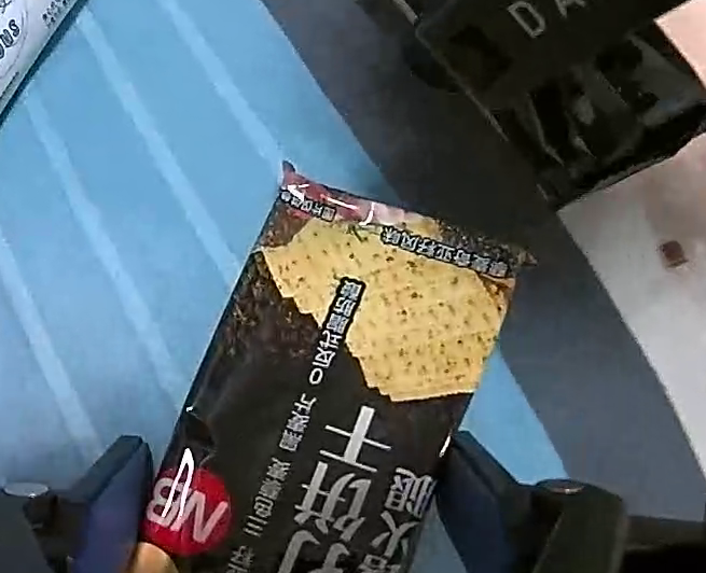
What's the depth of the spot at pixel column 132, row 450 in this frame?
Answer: 5.6 inches or so.
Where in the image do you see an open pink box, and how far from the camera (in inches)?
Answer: I don't see an open pink box.
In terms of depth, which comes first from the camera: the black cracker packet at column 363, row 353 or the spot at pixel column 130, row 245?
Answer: The black cracker packet at column 363, row 353, it seems.
